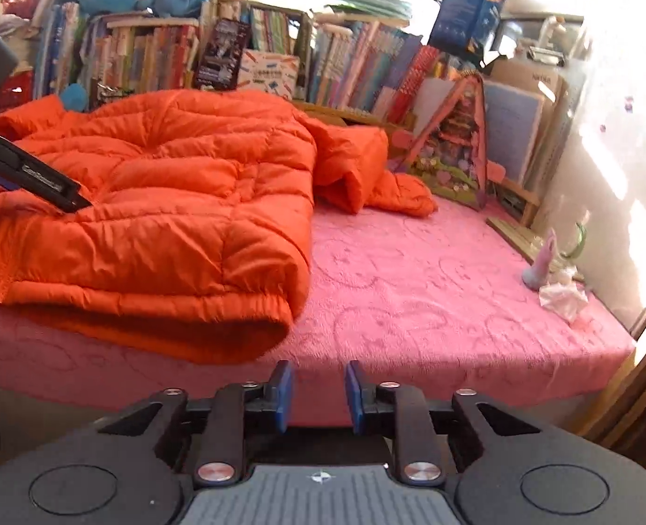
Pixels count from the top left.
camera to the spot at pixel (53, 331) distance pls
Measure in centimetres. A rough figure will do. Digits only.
16
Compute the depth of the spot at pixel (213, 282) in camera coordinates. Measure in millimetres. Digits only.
180
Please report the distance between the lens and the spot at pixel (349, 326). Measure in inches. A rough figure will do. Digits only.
9
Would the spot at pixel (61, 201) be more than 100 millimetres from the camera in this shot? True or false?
true
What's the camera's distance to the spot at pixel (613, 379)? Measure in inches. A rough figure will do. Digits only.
12
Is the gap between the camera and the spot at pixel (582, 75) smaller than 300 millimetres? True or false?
false
